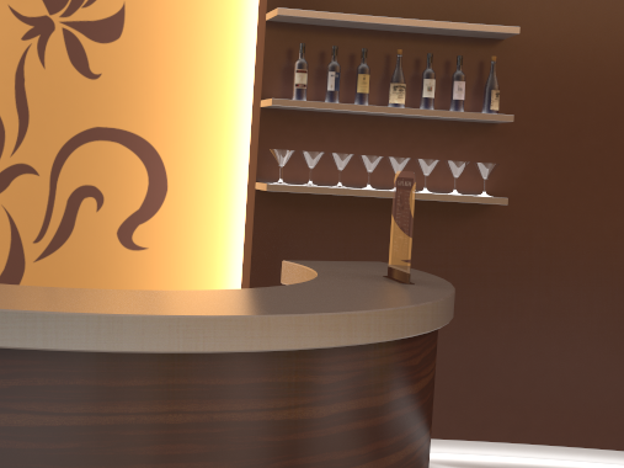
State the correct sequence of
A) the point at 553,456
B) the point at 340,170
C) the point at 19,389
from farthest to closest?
1. the point at 553,456
2. the point at 340,170
3. the point at 19,389

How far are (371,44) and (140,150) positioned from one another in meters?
1.44

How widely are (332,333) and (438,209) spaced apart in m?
2.80

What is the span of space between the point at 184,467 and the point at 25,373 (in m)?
0.50

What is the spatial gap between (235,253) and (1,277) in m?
1.36

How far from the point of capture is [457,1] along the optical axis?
18.9 ft

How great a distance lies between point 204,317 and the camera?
289 cm

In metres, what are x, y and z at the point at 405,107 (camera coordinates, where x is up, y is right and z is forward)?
(0.66, 0.49, 5.77)

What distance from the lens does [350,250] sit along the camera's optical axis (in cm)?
577

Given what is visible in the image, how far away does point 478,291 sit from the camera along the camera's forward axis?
589 centimetres

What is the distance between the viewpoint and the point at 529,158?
587 cm

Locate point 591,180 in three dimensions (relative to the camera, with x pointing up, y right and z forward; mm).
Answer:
(287, 1475, 5894)

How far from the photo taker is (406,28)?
5.61 meters

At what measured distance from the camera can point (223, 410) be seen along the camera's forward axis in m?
2.99

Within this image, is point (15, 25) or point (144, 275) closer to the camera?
point (15, 25)

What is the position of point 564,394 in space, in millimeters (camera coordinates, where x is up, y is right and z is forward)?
(-852, 1338, 5961)

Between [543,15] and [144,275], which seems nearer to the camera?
[543,15]

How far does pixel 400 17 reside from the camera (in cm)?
573

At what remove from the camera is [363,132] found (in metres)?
5.74

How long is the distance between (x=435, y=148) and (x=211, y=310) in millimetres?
3044

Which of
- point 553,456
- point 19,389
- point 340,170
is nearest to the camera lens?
point 19,389

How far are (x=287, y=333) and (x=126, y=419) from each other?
0.50 metres

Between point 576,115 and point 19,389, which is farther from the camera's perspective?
point 576,115
